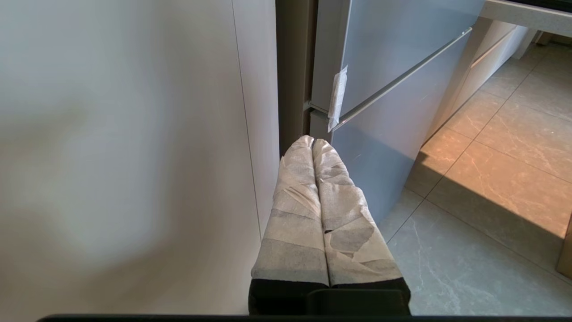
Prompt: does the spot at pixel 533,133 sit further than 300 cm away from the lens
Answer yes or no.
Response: No.

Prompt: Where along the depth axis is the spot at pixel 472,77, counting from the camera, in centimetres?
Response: 150.7 cm.

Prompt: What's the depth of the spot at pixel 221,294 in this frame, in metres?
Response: 0.669 m.

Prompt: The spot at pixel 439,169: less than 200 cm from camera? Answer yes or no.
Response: Yes.

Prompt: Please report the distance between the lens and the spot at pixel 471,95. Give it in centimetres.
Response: 180.3 cm.

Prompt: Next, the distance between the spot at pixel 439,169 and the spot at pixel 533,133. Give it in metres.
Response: 0.705 m.

